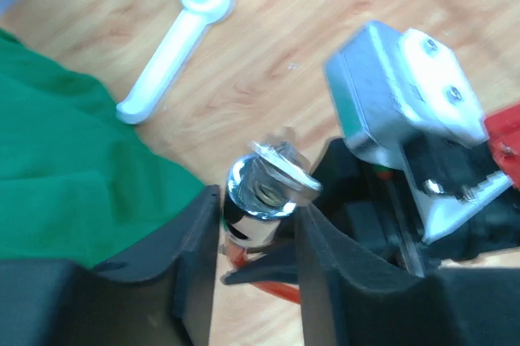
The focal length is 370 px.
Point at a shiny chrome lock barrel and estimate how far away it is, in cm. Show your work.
Pixel: (271, 187)
Edges: (233, 165), (286, 217)
Size in the image = √((286 − 233)² + (217 − 165)²) = 74 px
Actual size ≈ 2.3 cm
Depth = focal length × actual size / size in the image = 370 × 2.3 / 74 = 11.5 cm
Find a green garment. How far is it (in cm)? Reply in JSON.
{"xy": [30, 180], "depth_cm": 21.7}
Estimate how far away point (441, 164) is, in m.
0.10
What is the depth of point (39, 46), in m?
0.52
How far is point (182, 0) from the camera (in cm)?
49.2
